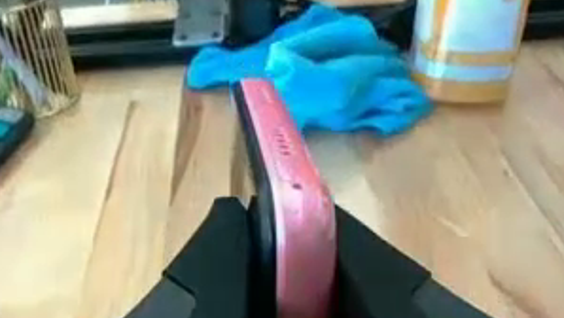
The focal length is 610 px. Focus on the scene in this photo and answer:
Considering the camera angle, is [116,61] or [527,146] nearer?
[527,146]

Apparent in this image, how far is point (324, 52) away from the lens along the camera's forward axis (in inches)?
22.10

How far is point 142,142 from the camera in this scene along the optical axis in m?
0.512

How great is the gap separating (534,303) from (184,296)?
0.333 m

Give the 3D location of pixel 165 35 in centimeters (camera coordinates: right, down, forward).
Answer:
(-13.1, -13.8, 66.7)

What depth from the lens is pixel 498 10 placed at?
487mm

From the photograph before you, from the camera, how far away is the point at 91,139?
0.520 m

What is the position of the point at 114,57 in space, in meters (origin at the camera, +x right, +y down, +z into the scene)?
(-0.176, -0.106, 0.623)

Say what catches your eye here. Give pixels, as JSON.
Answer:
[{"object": "wire pen holder", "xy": [29, 46]}]

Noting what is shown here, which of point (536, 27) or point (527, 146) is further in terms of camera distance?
point (536, 27)

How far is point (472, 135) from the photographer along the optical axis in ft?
1.643

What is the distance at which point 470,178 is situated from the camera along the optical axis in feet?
1.491

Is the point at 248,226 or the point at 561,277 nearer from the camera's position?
the point at 248,226

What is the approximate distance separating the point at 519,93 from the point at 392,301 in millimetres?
524

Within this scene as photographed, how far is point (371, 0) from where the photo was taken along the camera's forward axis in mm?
744

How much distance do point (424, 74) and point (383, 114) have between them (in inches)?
2.26

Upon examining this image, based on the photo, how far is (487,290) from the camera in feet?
1.207

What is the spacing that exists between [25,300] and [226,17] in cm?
38.4
